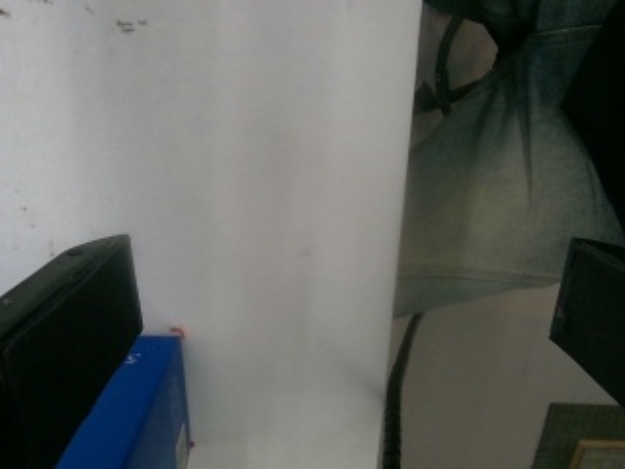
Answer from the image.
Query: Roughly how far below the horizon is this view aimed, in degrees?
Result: 72
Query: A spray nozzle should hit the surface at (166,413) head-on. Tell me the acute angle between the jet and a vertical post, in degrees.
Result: 89
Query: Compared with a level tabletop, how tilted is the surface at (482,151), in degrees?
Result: 48
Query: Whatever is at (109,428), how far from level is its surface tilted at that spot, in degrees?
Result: 87
